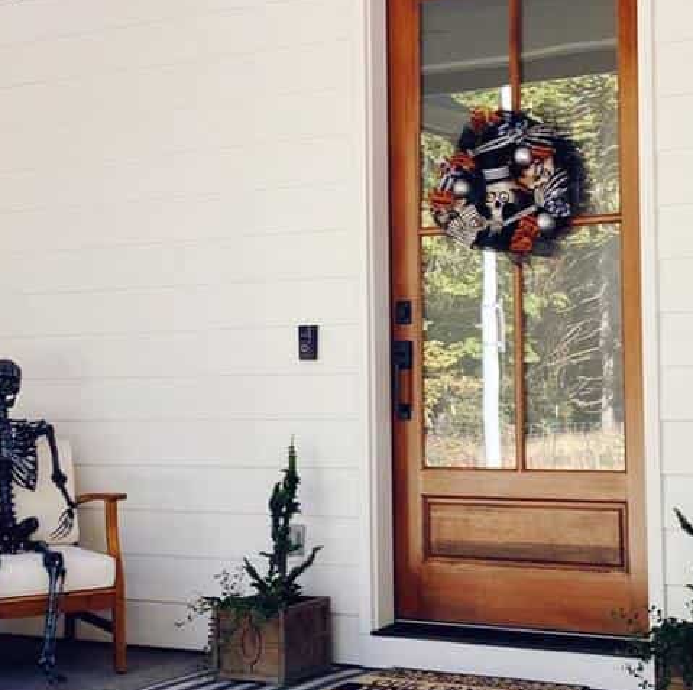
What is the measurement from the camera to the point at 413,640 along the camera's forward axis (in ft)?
17.4

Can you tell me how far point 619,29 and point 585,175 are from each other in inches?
19.8

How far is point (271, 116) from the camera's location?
18.6ft

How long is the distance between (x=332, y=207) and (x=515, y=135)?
0.73m

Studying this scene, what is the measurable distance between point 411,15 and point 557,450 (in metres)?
1.65

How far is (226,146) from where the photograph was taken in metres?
5.78

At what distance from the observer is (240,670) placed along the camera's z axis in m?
5.25

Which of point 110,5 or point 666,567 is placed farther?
point 110,5

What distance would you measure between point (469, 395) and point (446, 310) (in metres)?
0.31

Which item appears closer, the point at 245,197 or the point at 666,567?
the point at 666,567

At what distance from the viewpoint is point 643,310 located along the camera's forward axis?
487 centimetres

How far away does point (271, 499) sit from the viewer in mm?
5364

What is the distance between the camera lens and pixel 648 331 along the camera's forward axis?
191 inches

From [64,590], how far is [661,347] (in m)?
2.13

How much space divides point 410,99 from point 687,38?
44.1 inches

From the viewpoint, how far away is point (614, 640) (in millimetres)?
5025

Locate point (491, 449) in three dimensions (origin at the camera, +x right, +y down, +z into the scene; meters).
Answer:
(0.50, 0.36, 5.35)

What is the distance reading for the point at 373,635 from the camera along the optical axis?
5390mm

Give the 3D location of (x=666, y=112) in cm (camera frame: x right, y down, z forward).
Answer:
(102, -74, 482)

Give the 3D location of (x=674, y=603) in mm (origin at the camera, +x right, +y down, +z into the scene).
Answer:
(1031, 812, 4815)

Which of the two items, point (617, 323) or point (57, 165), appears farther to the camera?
point (57, 165)
